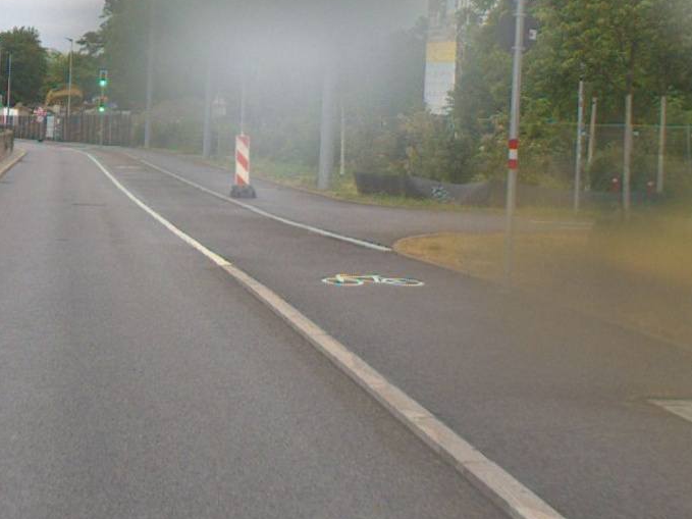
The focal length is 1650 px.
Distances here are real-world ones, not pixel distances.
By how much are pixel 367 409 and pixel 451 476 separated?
1742 millimetres

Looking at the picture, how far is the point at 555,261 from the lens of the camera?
752 inches

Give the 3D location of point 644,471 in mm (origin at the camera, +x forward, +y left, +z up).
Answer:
(7551, -1284, -874)

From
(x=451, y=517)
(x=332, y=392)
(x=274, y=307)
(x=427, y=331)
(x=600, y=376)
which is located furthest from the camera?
(x=274, y=307)

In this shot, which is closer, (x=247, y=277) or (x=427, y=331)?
(x=427, y=331)

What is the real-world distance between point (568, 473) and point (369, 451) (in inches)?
42.0

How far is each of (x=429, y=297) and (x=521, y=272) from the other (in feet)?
9.25

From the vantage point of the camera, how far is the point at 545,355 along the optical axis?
36.9 ft

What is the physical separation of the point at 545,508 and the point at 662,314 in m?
7.25

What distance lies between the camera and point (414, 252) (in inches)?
794

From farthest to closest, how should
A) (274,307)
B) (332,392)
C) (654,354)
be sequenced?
(274,307) > (654,354) > (332,392)

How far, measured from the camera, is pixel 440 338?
39.1 feet

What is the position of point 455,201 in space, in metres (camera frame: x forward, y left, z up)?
(32.98, -2.11, 1.10)

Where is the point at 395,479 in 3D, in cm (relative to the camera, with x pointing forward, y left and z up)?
(746, -21, -92)

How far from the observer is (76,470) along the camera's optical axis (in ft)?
23.9

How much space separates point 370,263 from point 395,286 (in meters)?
2.68

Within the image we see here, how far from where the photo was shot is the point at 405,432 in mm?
8630

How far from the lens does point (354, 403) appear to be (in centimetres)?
936

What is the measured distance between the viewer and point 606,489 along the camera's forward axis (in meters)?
7.09

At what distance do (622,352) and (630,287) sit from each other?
15.4 ft

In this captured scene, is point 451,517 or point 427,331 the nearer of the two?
point 451,517

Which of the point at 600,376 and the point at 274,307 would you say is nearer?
the point at 600,376

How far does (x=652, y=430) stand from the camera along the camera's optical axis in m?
8.61
